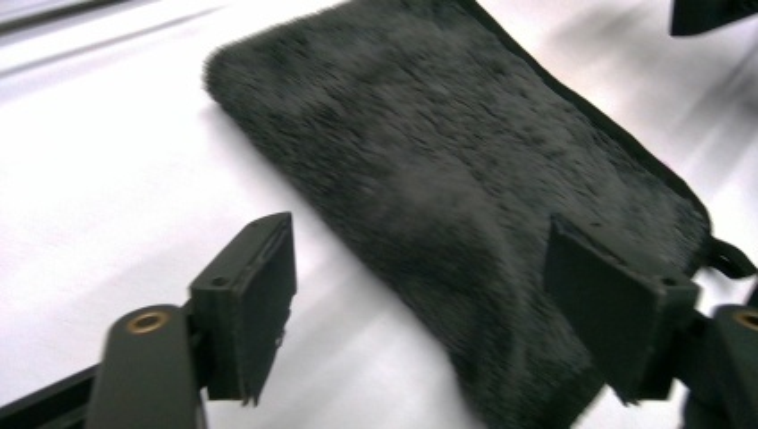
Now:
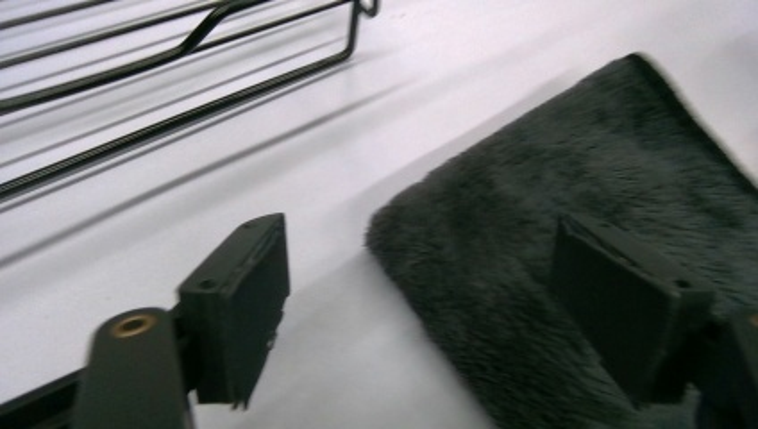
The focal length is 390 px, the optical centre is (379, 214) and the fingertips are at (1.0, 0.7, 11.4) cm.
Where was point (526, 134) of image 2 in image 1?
[340, 14]
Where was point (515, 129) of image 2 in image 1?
[329, 10]
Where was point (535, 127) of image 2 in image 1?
[348, 10]
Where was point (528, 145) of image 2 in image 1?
[341, 21]
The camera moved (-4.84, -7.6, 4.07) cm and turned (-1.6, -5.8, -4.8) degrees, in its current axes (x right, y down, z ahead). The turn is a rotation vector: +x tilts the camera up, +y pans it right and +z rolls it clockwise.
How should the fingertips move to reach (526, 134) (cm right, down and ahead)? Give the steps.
Match in image 1: (340, 14)
Lens distortion: small
Corrected for the turn = (340, 14) rotated by (1.6, 5.8, 4.8) degrees = (397, 0)
Parallax in y = 0 - 134 = -134 px
Pixels from centre = 0 - 214 = -214 px
Depth = (focal length * move down - pixels from centre * move ahead) / parallax = (390 * (-7.6) - (-214) * 4.07) / (-134) = (-2964 - (-870.98)) / (-134) = -2093.02 / (-134) = 15.6 cm
Right of the camera = (x - centre x) * depth / focal length = (526 - 379) * 15.6 / 390 = 5.9 cm
Down from the camera = (y - centre y) * depth / focal length = (134 - 214) * 15.6 / 390 = -3.2 cm
From the fingertips = (right, down, depth) - fingertips = (5.9, -3.2, 15.6) - (1.0, 0.7, 11.4) = (4.9, -3.9, 4.2) cm
Between the fingers? no
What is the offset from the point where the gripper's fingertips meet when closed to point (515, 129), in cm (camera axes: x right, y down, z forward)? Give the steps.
Match in image 1: (329, 10)
Lens distortion: small
Corrected for the turn = (329, 10) rotated by (1.6, 5.8, 4.8) degrees = (386, -5)
Parallax in y = -5 - 129 = -134 px
Pixels from centre = -5 - 214 = -219 px
Depth = (focal length * move down - pixels from centre * move ahead) / parallax = (390 * (-7.6) - (-219) * 4.07) / (-134) = (-2964 - (-891.33)) / (-134) = -2072.67 / (-134) = 15.5 cm
Right of the camera = (x - centre x) * depth / focal length = (515 - 379) * 15.5 / 390 = 5.4 cm
Down from the camera = (y - centre y) * depth / focal length = (129 - 214) * 15.5 / 390 = -3.4 cm
From the fingertips = (right, down, depth) - fingertips = (5.4, -3.4, 15.5) - (1.0, 0.7, 11.4) = (4.4, -4.1, 4.1) cm
Between the fingers? no
